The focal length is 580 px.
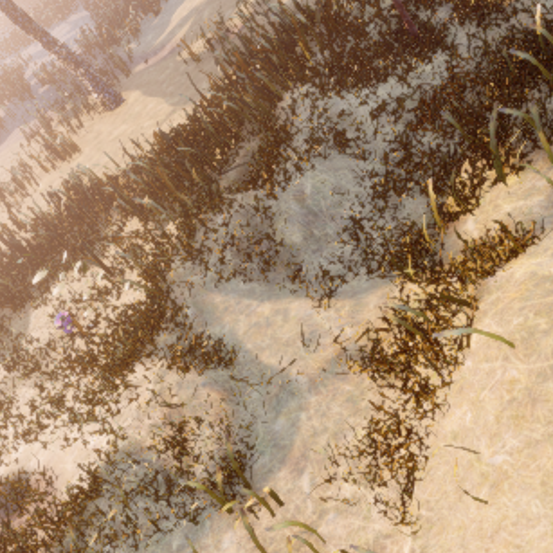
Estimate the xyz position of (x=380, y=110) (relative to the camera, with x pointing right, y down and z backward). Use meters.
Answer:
(2.08, -3.30, -12.30)

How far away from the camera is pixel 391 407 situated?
8.06 m

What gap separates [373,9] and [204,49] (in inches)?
358

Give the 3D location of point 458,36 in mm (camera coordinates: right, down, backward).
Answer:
(3958, -5186, -13575)

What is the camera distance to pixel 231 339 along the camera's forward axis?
420 inches

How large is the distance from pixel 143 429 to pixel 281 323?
3092mm

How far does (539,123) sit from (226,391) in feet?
21.3

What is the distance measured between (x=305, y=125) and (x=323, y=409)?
6700mm

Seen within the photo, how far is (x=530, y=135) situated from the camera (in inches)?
401

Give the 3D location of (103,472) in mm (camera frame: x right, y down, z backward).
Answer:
(-2899, 3303, -9184)

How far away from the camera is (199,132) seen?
16217mm

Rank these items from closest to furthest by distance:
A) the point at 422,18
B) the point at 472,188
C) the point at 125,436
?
1. the point at 125,436
2. the point at 472,188
3. the point at 422,18

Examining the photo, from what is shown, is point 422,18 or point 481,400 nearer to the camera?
point 481,400

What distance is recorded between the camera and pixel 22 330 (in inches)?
573

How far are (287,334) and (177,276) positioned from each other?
305 centimetres

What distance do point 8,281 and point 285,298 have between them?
9.36m

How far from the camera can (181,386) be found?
9566 millimetres

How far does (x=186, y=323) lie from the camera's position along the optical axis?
1087 cm

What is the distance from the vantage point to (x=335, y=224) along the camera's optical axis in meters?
11.7

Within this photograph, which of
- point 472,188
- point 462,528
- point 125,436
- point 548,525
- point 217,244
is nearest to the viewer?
point 548,525

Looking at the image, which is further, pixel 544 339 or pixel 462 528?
pixel 544 339

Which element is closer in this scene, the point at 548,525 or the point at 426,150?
the point at 548,525

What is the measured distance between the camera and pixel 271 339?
10266 millimetres
